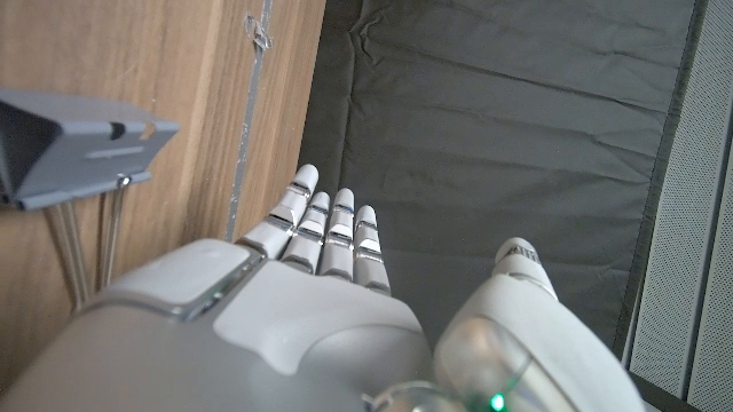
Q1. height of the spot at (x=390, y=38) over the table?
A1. Its height is 140 millimeters.

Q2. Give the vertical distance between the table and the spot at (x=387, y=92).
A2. It's 154 millimeters up.

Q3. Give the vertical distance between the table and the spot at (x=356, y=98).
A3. It's 92 millimeters up.

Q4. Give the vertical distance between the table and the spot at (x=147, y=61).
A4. It's 0 millimeters up.

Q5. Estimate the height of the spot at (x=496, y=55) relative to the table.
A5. Its height is 375 millimeters.

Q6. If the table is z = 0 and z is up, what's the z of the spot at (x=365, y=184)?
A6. Its height is 141 millimeters.

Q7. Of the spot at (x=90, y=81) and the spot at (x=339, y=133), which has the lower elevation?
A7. It's the spot at (x=90, y=81).

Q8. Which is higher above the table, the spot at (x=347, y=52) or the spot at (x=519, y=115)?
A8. It's the spot at (x=519, y=115).

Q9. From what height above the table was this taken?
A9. The camera is at 108 millimeters.

